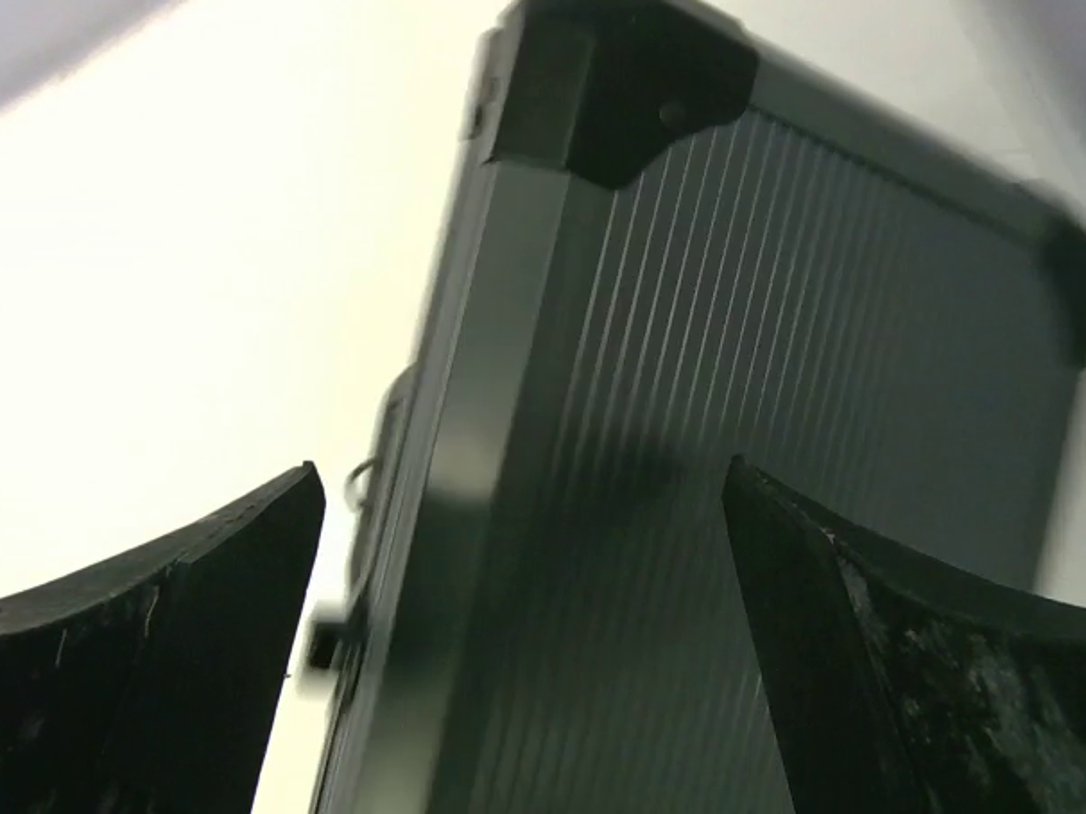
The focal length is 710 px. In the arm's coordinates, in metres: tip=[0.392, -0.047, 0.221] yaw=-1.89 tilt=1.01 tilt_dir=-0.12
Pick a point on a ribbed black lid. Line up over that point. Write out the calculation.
Ribbed black lid: at (780, 400)
Where the gripper would land: (522, 480)
Error right in the image ≈ 0.053 m
Error up in the image ≈ 0.018 m
Image right, in the arm's axes = (cos(yaw), sin(yaw)) = (cos(-1.89), sin(-1.89)) = (-0.314, -0.949)
Image up, in the arm's axes = (-sin(yaw), cos(yaw)) = (0.949, -0.314)
Move = error right × image right + error up × image up = 0.053 × (-0.314, -0.949) + 0.018 × (0.949, -0.314) = (0.000, -0.056) m
New position = tip + move = (0.392, -0.047) + (0.000, -0.056) = (0.392, -0.103) m
Distance to move = √(0.000² + (-0.056)²) = 0.056 m
Lined up before the move (within 0.02 m)? 0.056 ≥ 0.02, so no
